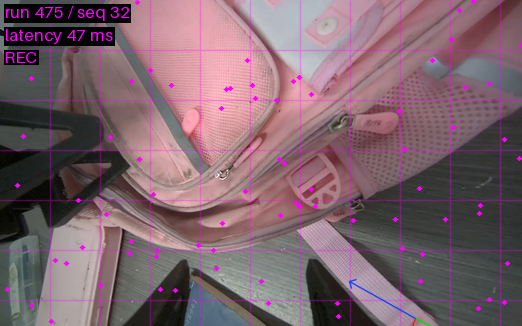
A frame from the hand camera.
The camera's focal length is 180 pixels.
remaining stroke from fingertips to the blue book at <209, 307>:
4.4 cm.
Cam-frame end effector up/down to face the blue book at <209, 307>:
Down.
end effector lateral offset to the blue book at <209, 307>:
4.1 cm to the left.
